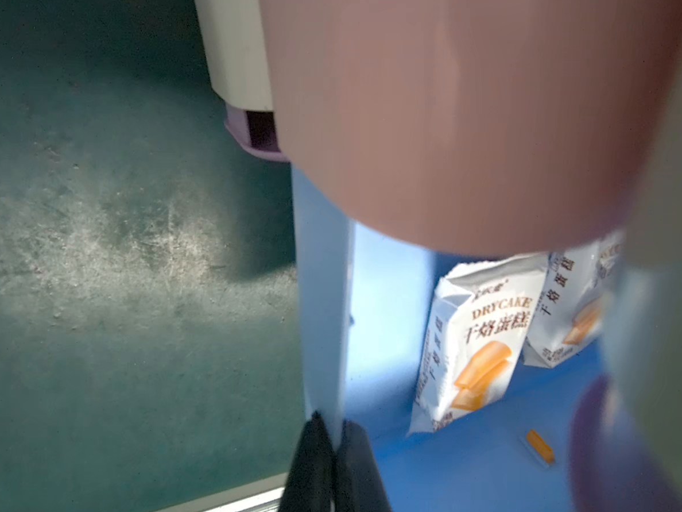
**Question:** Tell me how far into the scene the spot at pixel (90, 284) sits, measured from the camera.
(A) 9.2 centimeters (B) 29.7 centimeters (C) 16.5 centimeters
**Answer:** C

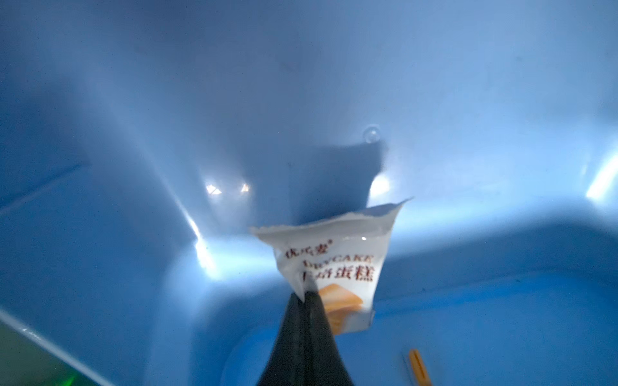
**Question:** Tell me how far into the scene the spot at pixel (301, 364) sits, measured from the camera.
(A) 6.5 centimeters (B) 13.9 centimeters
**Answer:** A

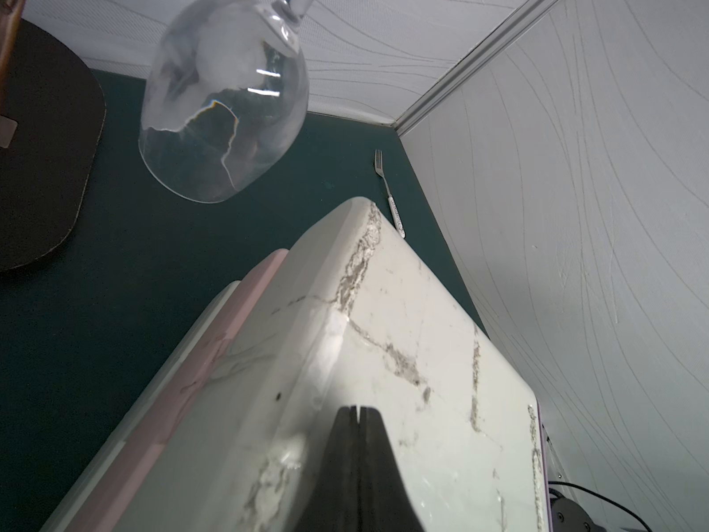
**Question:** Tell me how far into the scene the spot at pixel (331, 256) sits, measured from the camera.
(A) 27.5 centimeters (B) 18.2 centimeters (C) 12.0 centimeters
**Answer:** C

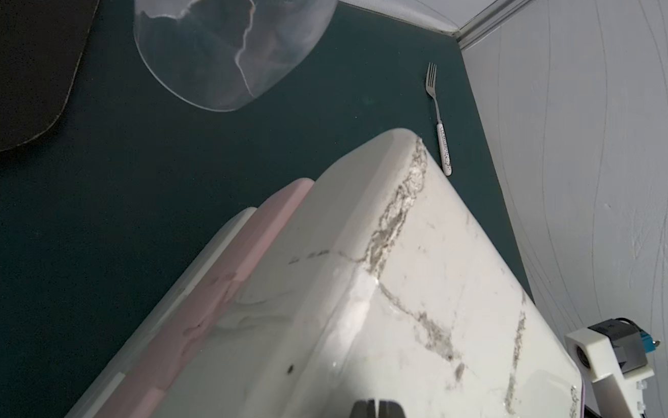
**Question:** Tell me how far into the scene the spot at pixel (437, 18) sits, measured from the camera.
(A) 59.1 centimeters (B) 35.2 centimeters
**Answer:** A

